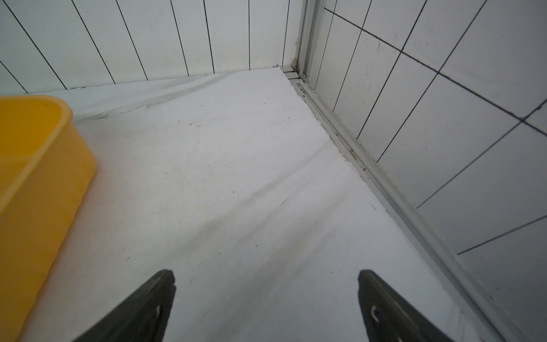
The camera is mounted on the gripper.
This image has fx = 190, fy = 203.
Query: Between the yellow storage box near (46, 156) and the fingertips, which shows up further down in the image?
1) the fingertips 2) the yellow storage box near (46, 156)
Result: 1
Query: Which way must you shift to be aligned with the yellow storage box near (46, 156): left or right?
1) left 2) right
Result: 1
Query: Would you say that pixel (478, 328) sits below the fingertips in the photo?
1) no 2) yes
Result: 2
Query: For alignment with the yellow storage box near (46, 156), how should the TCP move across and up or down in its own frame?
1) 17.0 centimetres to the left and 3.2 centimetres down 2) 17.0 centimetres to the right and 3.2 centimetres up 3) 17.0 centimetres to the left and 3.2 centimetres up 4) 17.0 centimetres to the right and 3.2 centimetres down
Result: 3
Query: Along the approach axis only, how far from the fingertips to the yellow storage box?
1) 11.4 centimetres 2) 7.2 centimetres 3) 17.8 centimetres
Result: 2
